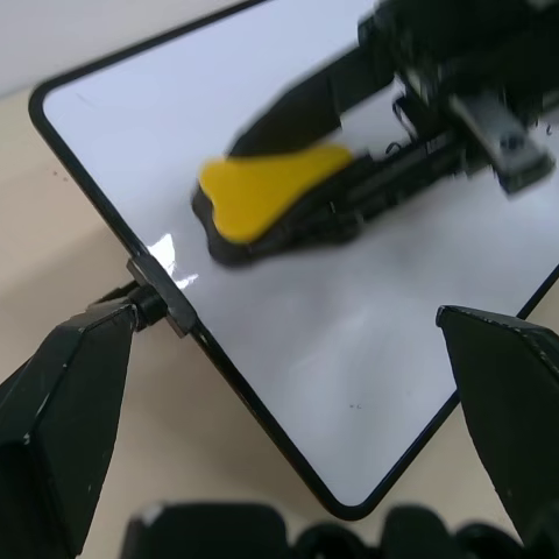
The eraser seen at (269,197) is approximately 46 millimeters in width.
